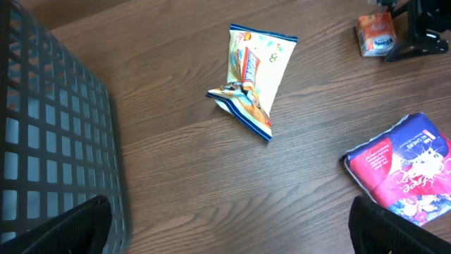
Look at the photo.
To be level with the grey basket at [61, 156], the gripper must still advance 161 millimeters.
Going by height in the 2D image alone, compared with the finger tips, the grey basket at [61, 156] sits higher.
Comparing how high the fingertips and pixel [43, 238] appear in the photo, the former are higher.
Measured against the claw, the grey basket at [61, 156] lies left.
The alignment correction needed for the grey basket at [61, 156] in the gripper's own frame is 200 millimeters left and 81 millimeters down.
